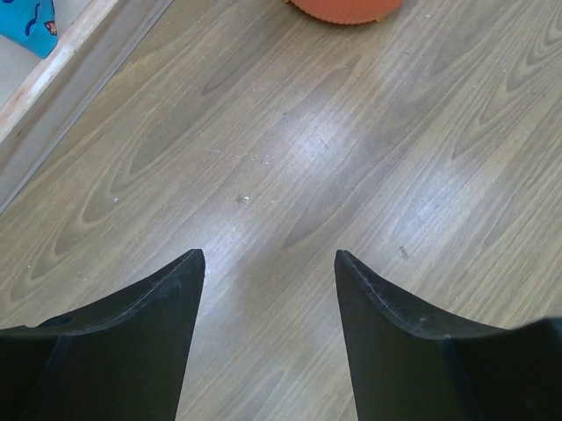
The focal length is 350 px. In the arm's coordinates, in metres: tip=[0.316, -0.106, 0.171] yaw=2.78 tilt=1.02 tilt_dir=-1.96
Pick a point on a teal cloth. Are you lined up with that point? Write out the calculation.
Teal cloth: at (26, 19)
Spot straight below the gripper: (267, 262)
Offset right in the picture ≈ -0.164 m
Offset up in the picture ≈ 0.162 m
Picture right, in the arm's axes = (cos(yaw), sin(yaw)) = (cos(2.78), sin(2.78)) = (-0.935, 0.354)
Picture up, in the arm's axes = (-sin(yaw), cos(yaw)) = (-0.354, -0.935)
Move = offset right * picture right + offset up * picture up = -0.164 * (-0.935, 0.354) + 0.162 * (-0.354, -0.935) = (0.096, -0.210) m
Goal = tip + move = (0.316, -0.106) + (0.096, -0.210) = (0.412, -0.316) m
Length of the move = sqrt(0.096^2 + (-0.210)^2) = 0.231 m
Lined up (within 0.02 m)? 0.231 >= 0.02, so no
